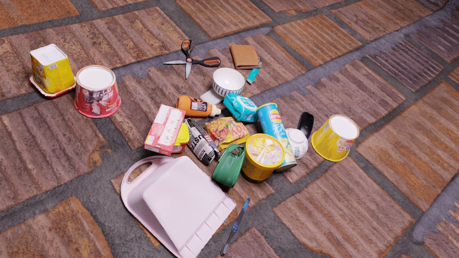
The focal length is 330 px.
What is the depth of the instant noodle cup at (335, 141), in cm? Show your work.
Edges: (354, 121), (319, 155)
True span across the line of sight ≈ 16.5 cm
Apparent span = √((354 − 319)² + (155 − 121)²) = 49 px
Distance from the camera = focal length × true span / apparent span = 330 × 16.5 / 49 = 111.1 cm
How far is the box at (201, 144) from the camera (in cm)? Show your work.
Edges: (185, 119), (218, 160)
True span across the line of sight ≈ 16.3 cm
Apparent span = √((218 − 185)² + (160 − 119)²) = 53 px
Distance from the camera = focal length × true span / apparent span = 330 × 16.3 / 53 = 101.5 cm
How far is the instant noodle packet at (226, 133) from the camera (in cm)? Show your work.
Edges: (211, 137), (244, 125)
True span across the line of sight ≈ 11.4 cm
Apparent span = √((244 − 211)² + (137 − 125)²) = 35 px
Distance from the camera = focal length × true span / apparent span = 330 × 11.4 / 35 = 107.5 cm
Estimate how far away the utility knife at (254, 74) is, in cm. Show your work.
Edges: (260, 62), (249, 83)
True span across the line of sight ≈ 9.7 cm
Apparent span = √((260 − 249)² + (83 − 62)²) = 24 px
Distance from the camera = focal length × true span / apparent span = 330 × 9.7 / 24 = 133.4 cm
